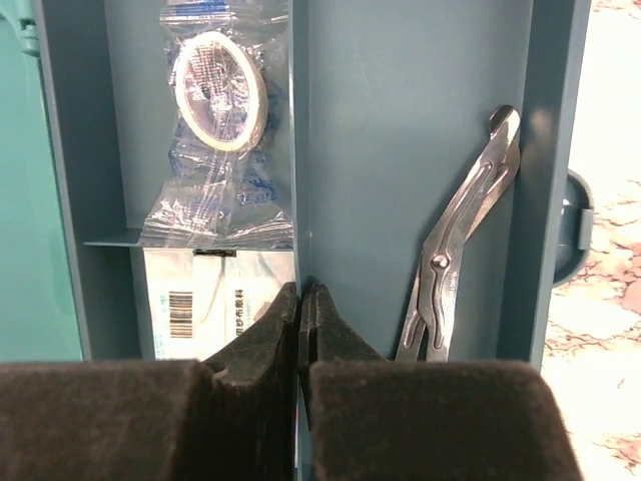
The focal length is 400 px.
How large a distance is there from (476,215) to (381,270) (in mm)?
41

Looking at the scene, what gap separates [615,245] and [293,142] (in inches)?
10.01

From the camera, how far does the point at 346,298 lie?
163mm

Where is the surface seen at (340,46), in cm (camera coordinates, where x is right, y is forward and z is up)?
(0.6, 13.5, 6.7)

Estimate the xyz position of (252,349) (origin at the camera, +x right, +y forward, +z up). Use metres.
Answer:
(-0.015, 0.085, -0.023)

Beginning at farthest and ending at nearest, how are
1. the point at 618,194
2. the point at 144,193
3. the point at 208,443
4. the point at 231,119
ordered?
the point at 618,194 > the point at 144,193 > the point at 231,119 > the point at 208,443

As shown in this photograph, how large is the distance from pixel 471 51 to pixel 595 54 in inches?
6.65

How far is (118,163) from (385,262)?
0.111 m

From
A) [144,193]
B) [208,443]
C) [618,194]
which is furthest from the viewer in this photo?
[618,194]

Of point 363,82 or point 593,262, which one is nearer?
point 363,82

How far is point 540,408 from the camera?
0.105 ft

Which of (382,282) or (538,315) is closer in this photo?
(538,315)

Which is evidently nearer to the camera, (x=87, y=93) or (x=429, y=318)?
(x=87, y=93)

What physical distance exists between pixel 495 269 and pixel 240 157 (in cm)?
10.6

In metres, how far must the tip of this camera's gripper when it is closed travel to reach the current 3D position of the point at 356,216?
0.034

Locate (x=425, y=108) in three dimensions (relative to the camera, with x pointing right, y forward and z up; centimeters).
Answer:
(3.6, 13.9, 4.7)

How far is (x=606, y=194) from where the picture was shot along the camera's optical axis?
0.260m

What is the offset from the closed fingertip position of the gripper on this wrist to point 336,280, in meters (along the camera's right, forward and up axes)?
(0.012, 0.011, 0.003)

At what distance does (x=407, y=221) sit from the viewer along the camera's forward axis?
5.89 inches

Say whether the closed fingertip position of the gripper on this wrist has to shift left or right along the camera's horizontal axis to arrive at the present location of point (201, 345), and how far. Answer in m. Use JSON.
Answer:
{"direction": "left", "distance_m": 0.042}

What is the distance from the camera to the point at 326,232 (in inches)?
5.99

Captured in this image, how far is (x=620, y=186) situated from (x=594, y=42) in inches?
3.67

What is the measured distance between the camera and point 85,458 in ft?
0.096

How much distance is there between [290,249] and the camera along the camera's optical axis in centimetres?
14.1

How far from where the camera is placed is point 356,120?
140 mm

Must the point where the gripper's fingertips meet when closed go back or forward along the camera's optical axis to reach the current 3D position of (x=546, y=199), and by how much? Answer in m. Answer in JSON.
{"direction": "back", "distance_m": 0.024}

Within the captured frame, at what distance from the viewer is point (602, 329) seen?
280 mm
